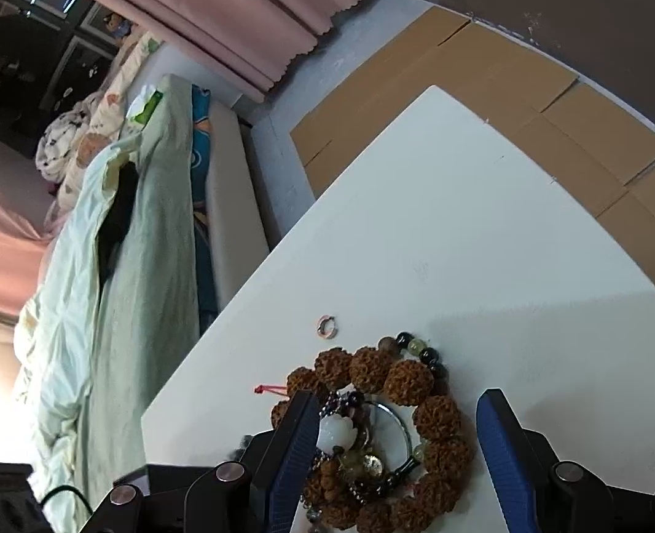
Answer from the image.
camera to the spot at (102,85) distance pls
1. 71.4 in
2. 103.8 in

1

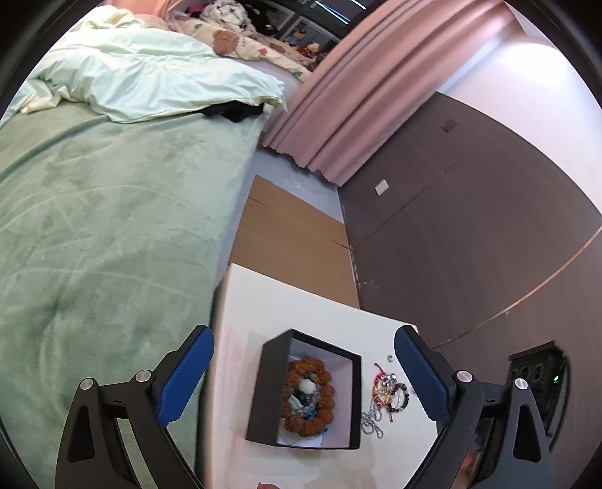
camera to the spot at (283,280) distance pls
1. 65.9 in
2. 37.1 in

2

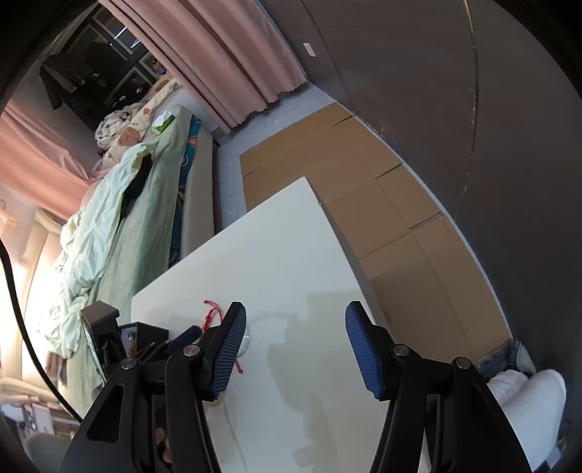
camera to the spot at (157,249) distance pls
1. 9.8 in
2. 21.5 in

2

